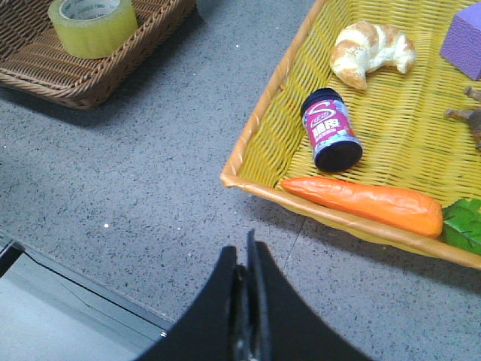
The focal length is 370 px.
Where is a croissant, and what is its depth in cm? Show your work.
Position in the image: (369, 45)
Endpoints: (331, 67), (407, 37)
Span in pixels = sqrt((407 - 331)^2 + (67 - 37)^2) = 82 px
Physical span ≈ 9.5 cm
Distance = focal length * physical span / span in pixels = 370 * 9.5 / 82 = 42.9 cm
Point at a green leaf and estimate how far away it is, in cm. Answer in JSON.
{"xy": [464, 223], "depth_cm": 30.5}
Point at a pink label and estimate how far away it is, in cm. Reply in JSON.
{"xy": [331, 128], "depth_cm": 35.8}
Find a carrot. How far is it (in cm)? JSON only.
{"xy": [364, 202], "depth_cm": 32.5}
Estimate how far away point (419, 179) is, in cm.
37.7
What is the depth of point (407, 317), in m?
0.30
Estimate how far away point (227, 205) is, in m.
0.38
